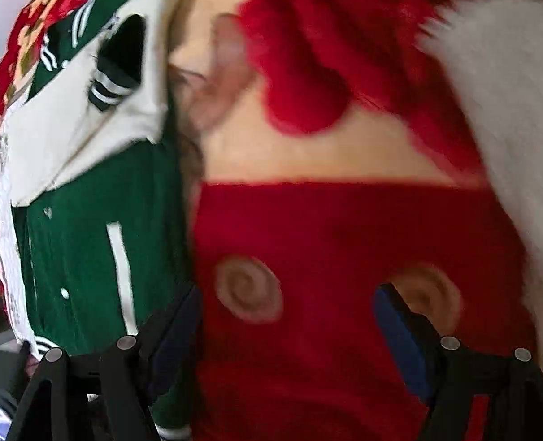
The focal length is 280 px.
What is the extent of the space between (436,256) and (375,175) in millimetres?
83

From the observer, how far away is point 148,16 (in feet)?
0.793

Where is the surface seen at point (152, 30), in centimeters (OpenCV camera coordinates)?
(-13.9, -21.3, 23.7)

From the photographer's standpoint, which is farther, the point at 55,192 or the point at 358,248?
the point at 55,192

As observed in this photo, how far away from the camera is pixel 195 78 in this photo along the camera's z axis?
0.811 feet

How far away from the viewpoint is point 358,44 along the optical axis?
19.0 centimetres

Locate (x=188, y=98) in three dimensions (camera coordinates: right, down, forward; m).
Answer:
(-0.085, -0.123, 0.251)

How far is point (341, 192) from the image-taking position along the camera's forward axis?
0.218 m

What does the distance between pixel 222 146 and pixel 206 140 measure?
0.019 meters

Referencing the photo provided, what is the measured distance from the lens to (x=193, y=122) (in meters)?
0.253

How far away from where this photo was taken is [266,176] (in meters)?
0.239

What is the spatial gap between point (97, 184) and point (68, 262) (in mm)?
135

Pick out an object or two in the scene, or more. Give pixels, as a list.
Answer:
- red floral blanket (334, 259)

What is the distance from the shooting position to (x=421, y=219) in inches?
7.73

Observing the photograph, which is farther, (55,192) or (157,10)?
(55,192)

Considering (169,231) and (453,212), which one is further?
(169,231)

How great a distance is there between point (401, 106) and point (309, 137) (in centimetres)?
8.2

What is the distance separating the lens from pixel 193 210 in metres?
0.260
